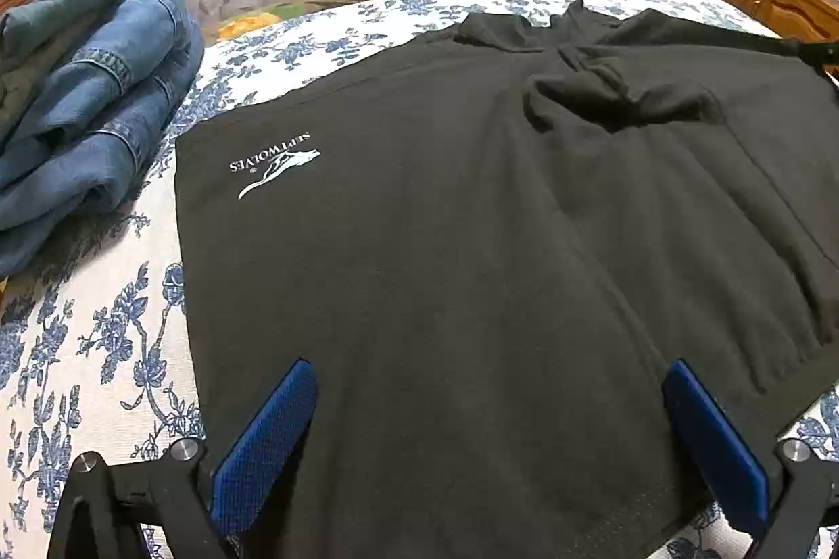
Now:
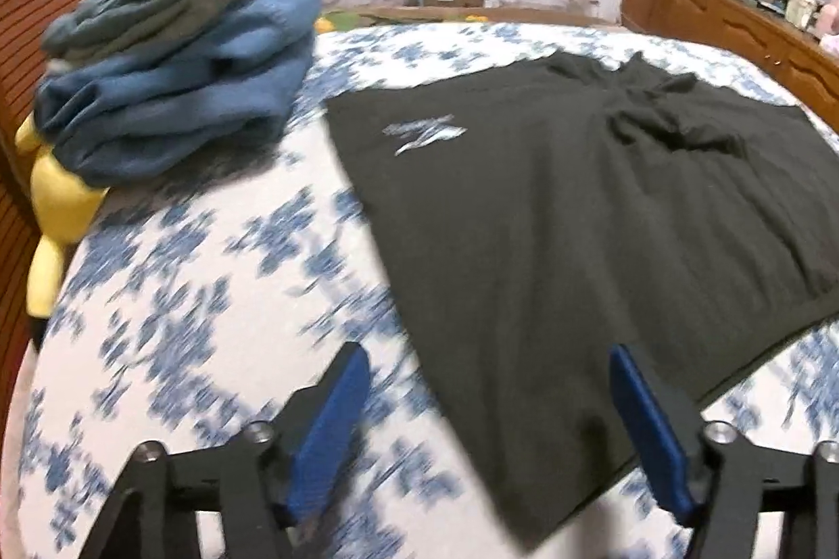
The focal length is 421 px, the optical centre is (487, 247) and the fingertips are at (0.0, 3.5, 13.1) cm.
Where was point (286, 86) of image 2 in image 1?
[127, 136]
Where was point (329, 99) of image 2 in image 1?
[188, 132]
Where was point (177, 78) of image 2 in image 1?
[15, 164]
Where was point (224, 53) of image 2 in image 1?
[49, 124]
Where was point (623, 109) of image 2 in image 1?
[543, 78]
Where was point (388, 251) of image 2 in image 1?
[209, 347]
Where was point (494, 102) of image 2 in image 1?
[369, 98]
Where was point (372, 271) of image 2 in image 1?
[191, 378]
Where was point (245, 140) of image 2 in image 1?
[97, 209]
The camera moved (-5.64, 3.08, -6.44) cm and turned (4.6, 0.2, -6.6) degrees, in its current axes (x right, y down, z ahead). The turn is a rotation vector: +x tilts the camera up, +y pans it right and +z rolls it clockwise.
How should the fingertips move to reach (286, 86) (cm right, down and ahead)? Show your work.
Match in image 1: (127, 136)
Lens distortion: too large to triangulate
Estimated depth ≈ 21.8 cm
Right of the camera ≈ -12.1 cm
Down from the camera ≈ -9.7 cm
From the fingertips = (right, down, depth) − fingertips = (-12.1, -9.7, 21.8) − (0.0, 3.5, 13.1) = (-12.1, -13.2, 8.7) cm
Between the fingers? no
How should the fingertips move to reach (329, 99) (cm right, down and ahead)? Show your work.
Match in image 1: (188, 132)
Lens distortion: too large to triangulate
Estimated depth ≈ 25.2 cm
Right of the camera ≈ -10.5 cm
Down from the camera ≈ -9.8 cm
From the fingertips = (right, down, depth) − fingertips = (-10.5, -9.8, 25.2) − (0.0, 3.5, 13.1) = (-10.5, -13.3, 12.1) cm
Between the fingers? no
